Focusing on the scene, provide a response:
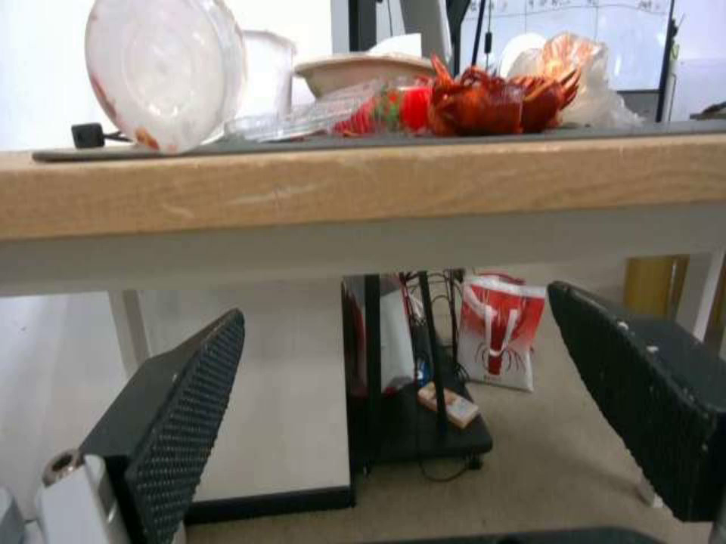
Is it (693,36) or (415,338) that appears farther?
(693,36)

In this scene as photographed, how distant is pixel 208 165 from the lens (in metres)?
0.148

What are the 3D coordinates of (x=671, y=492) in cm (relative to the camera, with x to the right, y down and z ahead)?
(6.2, 3.2, 7.5)

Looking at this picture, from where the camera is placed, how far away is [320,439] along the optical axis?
0.954 m

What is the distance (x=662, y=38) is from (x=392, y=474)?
2.958m

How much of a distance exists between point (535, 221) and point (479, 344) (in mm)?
1301

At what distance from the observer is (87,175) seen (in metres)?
0.145

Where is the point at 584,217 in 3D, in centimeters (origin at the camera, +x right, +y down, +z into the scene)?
(10.8, -2.4, 18.2)

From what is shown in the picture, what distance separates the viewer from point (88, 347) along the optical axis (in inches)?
33.08

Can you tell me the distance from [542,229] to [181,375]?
0.558 ft

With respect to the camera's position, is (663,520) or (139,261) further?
(663,520)

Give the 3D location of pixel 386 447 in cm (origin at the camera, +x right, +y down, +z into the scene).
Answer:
(5.7, 36.3, 106.9)

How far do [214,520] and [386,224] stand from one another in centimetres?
102.3

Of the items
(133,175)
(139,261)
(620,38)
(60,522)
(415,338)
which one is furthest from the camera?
(620,38)

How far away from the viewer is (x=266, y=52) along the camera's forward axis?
0.419 metres

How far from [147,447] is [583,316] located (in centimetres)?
10.7

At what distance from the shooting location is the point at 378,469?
3.653ft

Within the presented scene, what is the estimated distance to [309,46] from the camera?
2.308 feet

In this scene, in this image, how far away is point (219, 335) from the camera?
10.4 cm

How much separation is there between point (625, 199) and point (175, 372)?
180mm

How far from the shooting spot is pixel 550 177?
0.157m

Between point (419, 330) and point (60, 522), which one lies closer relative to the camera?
point (60, 522)

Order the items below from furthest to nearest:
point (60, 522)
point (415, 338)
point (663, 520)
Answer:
point (415, 338), point (663, 520), point (60, 522)
